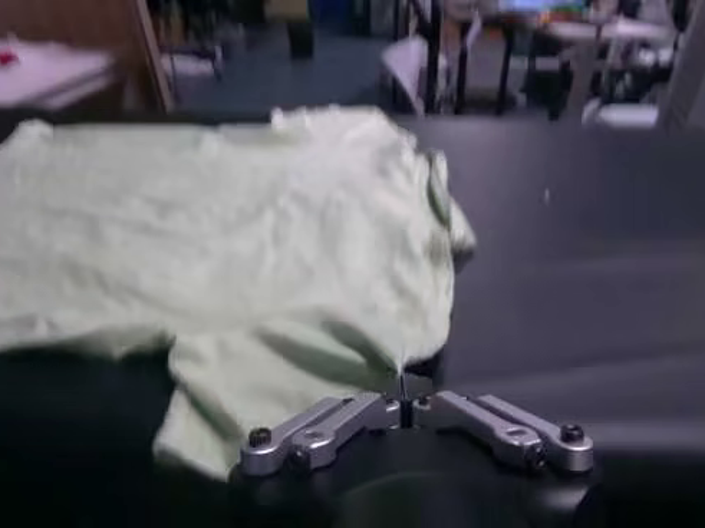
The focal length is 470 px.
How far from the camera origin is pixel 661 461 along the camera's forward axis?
0.810 feet

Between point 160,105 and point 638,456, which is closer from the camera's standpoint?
point 638,456

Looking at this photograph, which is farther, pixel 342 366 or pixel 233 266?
pixel 233 266

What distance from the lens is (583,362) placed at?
30.5 cm

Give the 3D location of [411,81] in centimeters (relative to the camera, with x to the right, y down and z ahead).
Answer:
(40.4, -124.7, 322.4)

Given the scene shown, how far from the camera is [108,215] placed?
465mm

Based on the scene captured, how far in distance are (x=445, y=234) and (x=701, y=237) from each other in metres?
0.247

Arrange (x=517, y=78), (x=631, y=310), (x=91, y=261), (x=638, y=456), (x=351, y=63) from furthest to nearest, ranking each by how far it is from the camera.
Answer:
(x=351, y=63)
(x=517, y=78)
(x=91, y=261)
(x=631, y=310)
(x=638, y=456)

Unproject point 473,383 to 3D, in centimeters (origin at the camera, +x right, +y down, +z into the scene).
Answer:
(7.6, 7.5, 29.3)

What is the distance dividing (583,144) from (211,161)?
0.484 meters

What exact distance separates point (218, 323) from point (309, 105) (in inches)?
138.17

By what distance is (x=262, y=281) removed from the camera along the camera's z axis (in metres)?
0.374

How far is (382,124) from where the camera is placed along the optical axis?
0.690 meters

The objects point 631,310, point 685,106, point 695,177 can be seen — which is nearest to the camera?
point 631,310

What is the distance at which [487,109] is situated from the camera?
3412mm

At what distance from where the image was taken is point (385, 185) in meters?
0.501

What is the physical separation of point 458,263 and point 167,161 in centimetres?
38.5

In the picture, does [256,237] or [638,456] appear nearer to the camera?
[638,456]

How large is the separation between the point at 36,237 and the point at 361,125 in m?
0.426

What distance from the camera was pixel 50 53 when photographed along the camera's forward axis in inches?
45.67

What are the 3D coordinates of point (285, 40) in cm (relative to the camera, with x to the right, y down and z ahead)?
(-81.4, -271.0, 582.0)

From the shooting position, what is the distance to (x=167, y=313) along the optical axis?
34.5 centimetres

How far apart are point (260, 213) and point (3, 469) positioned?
0.898ft
